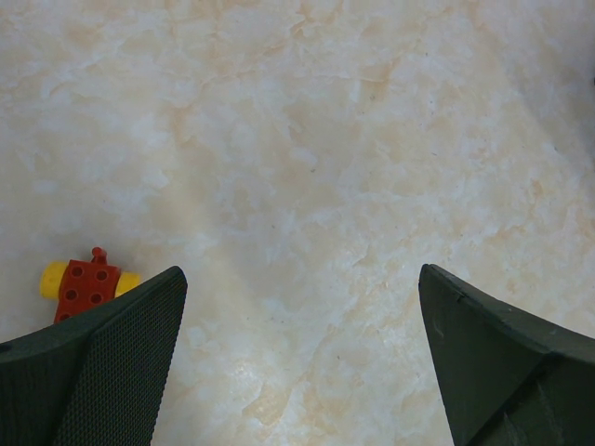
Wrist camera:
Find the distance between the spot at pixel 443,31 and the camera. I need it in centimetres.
About 43 cm from the camera.
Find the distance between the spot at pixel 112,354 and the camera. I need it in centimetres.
About 9 cm from the camera.
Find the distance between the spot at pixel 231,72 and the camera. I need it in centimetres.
About 36 cm from the camera.
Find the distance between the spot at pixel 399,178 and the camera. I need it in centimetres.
About 39 cm from the camera.
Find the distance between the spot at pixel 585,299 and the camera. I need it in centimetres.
About 41 cm from the camera.
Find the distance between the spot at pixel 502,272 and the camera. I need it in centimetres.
About 40 cm from the camera.
